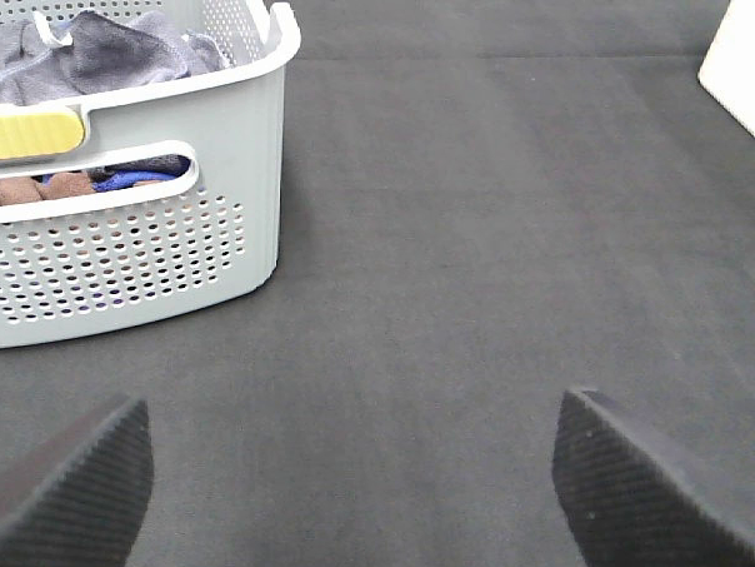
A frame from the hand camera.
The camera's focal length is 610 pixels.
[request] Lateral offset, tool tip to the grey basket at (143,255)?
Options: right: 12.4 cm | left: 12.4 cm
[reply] left: 12.4 cm
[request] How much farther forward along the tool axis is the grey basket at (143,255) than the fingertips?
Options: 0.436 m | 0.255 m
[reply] 0.255 m
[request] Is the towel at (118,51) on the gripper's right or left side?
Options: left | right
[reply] left
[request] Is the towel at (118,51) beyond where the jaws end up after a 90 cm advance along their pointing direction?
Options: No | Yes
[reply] No
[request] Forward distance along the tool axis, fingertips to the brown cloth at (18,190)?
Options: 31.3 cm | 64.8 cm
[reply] 31.3 cm
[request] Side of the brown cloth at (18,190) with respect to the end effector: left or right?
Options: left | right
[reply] left
